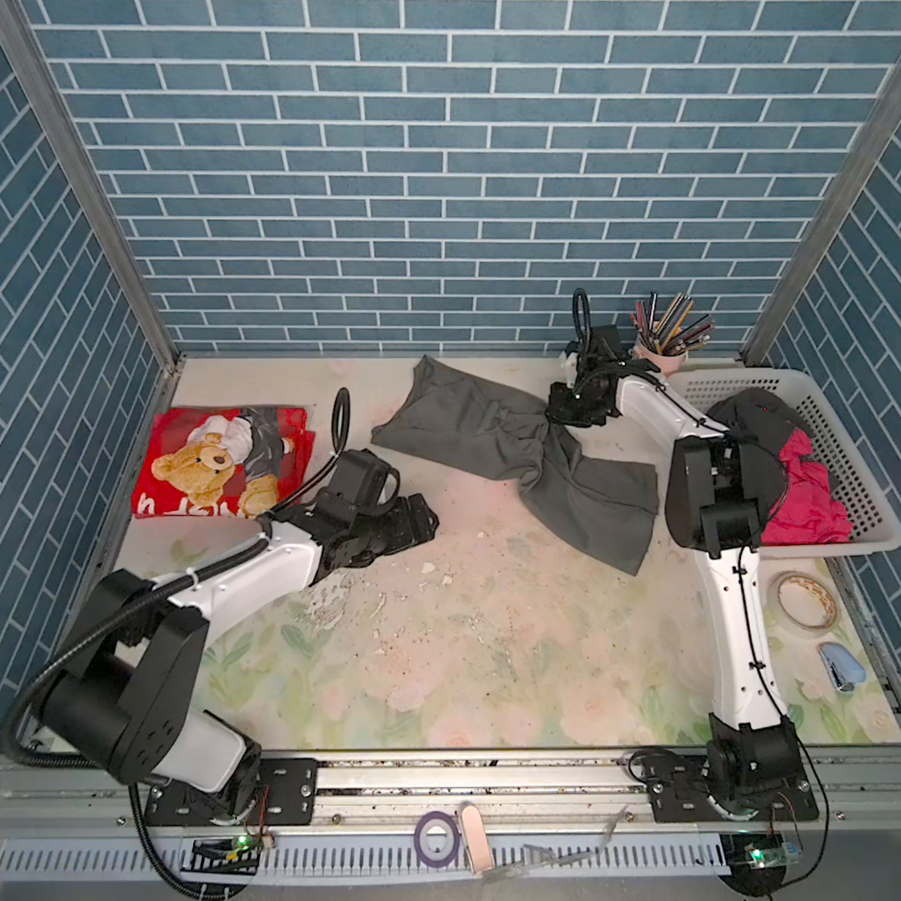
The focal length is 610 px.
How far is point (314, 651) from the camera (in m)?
0.864
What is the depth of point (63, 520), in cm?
93.0
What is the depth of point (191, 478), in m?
0.972
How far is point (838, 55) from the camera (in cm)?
84.4
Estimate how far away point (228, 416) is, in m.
1.065
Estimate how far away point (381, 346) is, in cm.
126.3
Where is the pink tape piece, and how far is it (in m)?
(475, 832), 0.701 m
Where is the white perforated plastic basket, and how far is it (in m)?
(875, 527), 0.914 m
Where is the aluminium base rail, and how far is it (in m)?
(550, 828), 0.734 m
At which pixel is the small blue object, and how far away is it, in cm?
(844, 671), 82.5 cm
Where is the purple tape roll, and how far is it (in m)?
(435, 814), 0.741 m
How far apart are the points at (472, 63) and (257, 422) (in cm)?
65.1
